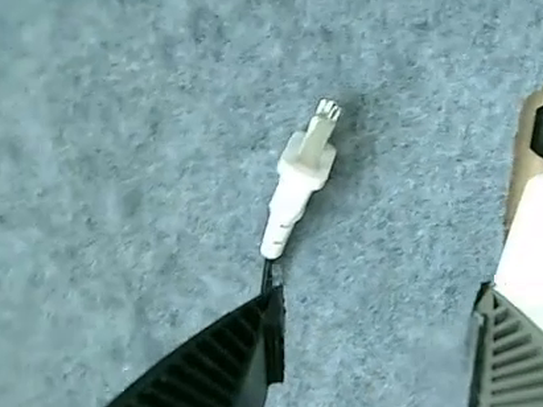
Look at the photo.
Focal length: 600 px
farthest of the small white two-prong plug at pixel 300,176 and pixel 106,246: Pixel 106,246
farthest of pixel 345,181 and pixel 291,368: Pixel 291,368
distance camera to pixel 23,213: 19.8 centimeters
